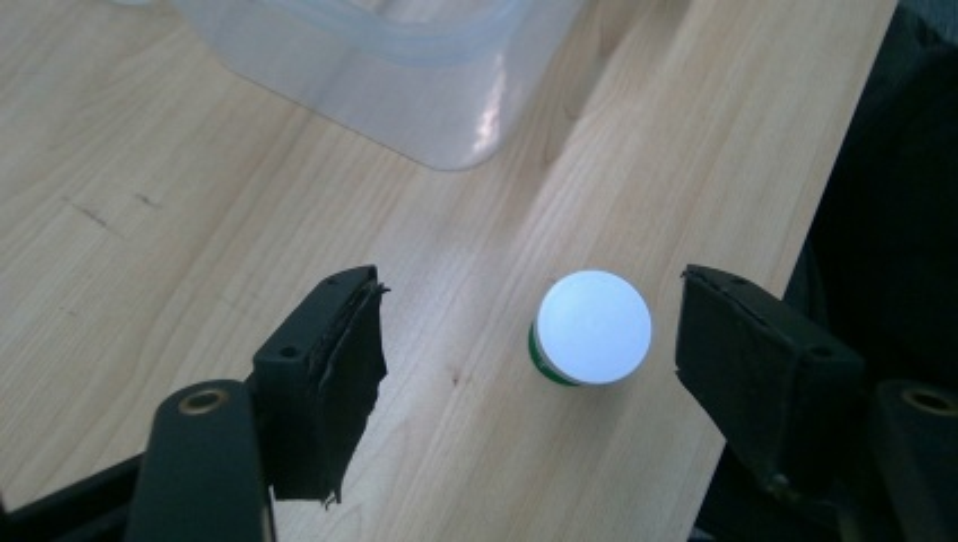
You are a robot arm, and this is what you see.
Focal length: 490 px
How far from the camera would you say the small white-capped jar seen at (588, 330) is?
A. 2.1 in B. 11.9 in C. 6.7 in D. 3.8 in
C
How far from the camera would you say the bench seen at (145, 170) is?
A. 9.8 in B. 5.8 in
A
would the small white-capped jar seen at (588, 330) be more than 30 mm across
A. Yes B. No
A
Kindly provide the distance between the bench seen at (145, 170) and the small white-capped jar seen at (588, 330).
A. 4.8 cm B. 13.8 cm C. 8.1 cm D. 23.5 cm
D
